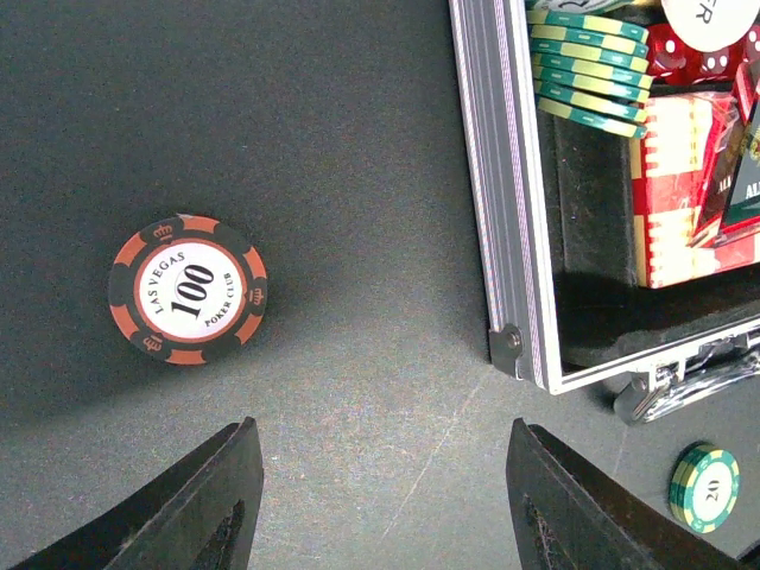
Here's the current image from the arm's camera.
2 inches forward along the gripper axis — would that still leave it short of the green chip seen at (703,487)? Reply YES or NO.
Answer: YES.
The maroon chip seen at (187,290) and the red-and-cream card deck seen at (677,197), which one is more close to the robot fingers?
Answer: maroon chip
how to center the jaws on the green chip seen at (703,487)? left or right, up or down, how much
Report lengths in inches. Positive means right and up.
Answer: +5.8, -4.1
